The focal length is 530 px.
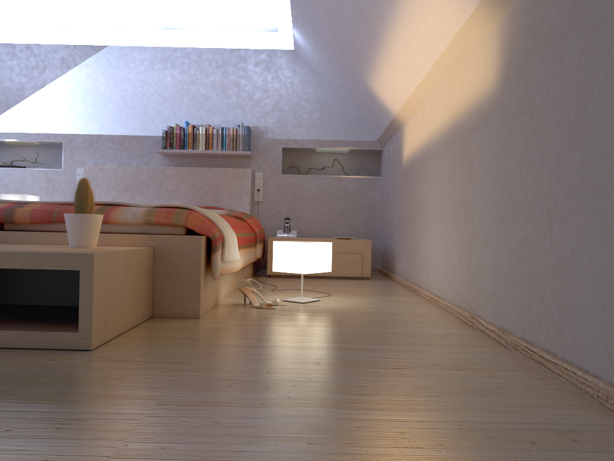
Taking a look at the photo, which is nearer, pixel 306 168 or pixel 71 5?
pixel 71 5

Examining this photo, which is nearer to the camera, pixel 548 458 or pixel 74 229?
pixel 548 458

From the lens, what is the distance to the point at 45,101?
5349 millimetres

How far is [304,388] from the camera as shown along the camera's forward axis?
52.3 inches

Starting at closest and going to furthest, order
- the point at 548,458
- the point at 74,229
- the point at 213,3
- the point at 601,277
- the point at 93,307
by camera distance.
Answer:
the point at 548,458
the point at 601,277
the point at 93,307
the point at 74,229
the point at 213,3

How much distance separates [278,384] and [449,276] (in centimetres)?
158

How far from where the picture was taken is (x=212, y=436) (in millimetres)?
1006

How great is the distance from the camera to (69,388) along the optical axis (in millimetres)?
1283

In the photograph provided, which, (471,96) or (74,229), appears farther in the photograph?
(471,96)

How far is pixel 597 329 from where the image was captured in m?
1.32

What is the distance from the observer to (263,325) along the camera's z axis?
7.16 feet

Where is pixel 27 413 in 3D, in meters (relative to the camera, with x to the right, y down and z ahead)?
(-0.58, 0.38, 1.11)

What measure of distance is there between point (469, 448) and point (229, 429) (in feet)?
1.49

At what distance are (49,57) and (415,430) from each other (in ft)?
18.2

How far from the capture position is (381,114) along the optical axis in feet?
14.6

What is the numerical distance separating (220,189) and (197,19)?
1.63 m

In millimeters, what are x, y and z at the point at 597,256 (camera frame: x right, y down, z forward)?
(725, 65, 1327)

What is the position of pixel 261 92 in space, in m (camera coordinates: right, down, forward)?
(-0.46, -1.38, 5.34)

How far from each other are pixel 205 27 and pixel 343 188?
2.10 m

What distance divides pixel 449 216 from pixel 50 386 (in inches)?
80.1

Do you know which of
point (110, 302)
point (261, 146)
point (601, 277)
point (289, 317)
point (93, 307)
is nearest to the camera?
point (601, 277)

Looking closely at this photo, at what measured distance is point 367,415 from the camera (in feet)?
3.74

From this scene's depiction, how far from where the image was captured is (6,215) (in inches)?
94.3
